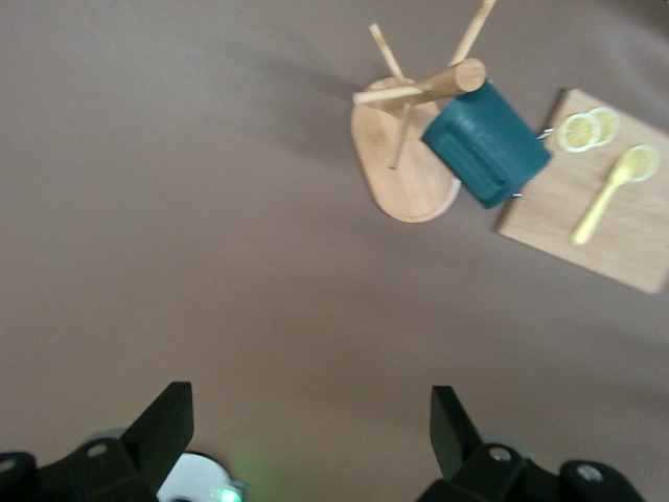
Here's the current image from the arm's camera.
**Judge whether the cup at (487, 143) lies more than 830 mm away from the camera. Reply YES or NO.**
NO

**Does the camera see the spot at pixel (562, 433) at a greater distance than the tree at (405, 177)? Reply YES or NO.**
YES

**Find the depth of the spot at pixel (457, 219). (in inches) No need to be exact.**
26 in from the camera.

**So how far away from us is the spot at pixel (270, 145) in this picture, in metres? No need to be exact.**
About 0.59 m from the camera.

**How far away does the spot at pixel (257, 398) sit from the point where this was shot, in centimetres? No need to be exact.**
70 cm, roughly.

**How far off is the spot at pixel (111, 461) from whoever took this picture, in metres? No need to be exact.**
Around 0.10 m.

